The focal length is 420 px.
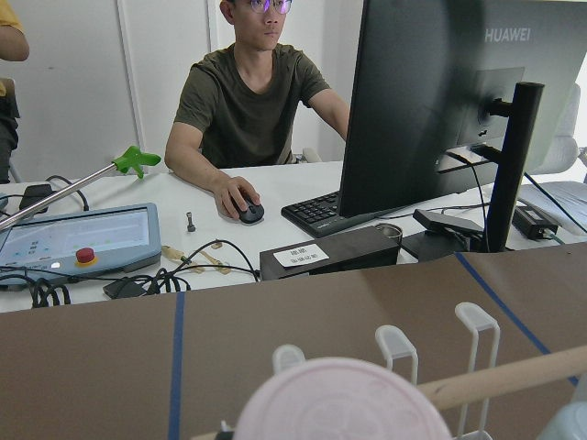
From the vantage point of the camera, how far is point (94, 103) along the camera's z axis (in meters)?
2.167

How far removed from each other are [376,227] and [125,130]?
1871 mm

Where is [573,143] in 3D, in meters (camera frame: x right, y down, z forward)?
(1.261, -0.340, 1.910)

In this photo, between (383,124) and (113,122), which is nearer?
(383,124)

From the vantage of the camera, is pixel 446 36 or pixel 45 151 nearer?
pixel 446 36

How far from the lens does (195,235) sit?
88.2 cm

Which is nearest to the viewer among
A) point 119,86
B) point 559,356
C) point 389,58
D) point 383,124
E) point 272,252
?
point 559,356

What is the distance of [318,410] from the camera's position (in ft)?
0.469

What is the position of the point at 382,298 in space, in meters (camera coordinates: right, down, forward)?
(0.114, 0.103, 0.545)

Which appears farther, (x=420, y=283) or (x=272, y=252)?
(x=272, y=252)

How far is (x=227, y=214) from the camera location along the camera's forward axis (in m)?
0.953

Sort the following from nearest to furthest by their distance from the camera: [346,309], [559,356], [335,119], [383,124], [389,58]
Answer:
1. [559,356]
2. [346,309]
3. [389,58]
4. [383,124]
5. [335,119]

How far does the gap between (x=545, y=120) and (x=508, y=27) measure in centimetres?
25.6

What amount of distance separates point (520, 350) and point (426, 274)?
15.5 centimetres

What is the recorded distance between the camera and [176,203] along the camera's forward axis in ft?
3.316

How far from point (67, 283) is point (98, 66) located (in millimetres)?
1716

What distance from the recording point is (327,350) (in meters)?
0.464

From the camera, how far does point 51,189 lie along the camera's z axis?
1038mm

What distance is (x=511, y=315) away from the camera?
51.8cm

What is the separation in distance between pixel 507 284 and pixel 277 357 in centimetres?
44.1

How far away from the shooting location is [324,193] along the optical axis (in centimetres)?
106.8

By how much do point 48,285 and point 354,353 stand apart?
0.438m

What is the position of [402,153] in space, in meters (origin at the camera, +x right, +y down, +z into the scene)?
(0.167, -0.101, 0.658)
